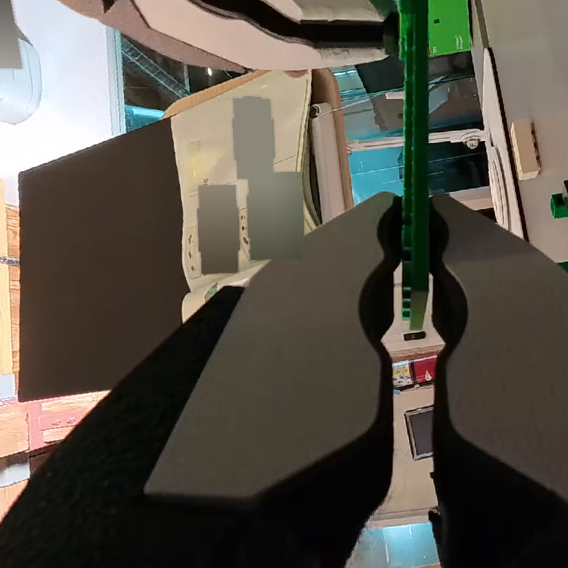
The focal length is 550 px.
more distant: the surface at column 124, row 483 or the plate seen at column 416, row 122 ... The plate seen at column 416, row 122.
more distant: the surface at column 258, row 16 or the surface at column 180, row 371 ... The surface at column 258, row 16.
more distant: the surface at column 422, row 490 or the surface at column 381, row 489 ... The surface at column 422, row 490.
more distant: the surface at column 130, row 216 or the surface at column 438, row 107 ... The surface at column 438, row 107.
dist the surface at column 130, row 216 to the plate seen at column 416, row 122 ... 59.4 cm.
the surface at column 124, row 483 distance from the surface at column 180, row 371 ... 1.7 cm.
